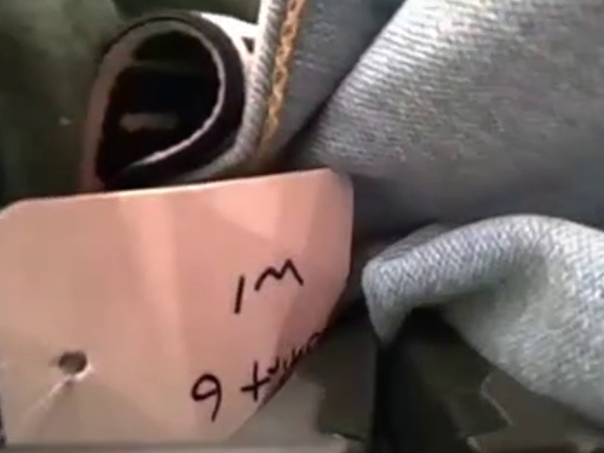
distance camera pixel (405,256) Estimated at 85 millimetres.
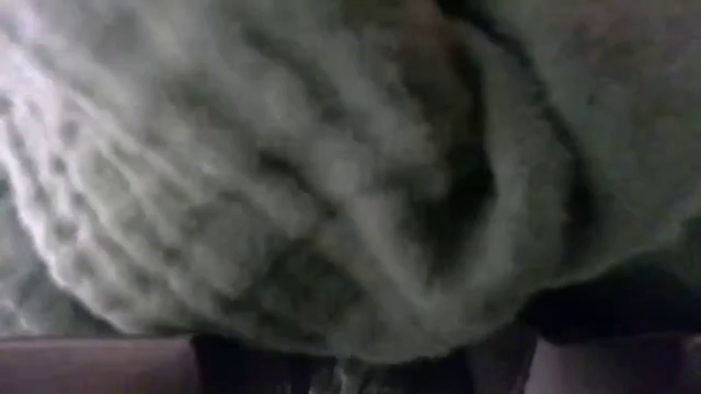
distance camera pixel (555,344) Estimated at 56 millimetres.
